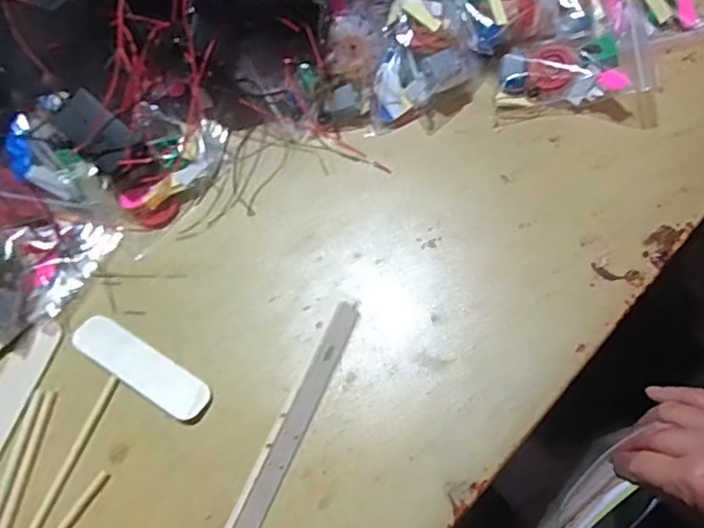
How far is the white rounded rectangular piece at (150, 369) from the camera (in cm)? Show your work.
Endpoints: (81, 325), (204, 411)
True size ≈ 10.0 cm
Size in the image = √((204 − 81)² + (411 − 325)²) = 150 px
Focal length ≈ 590 px
Distance = focal length × true size ÷ size in the image = 590 × 10.0 ÷ 150 = 39.3 cm
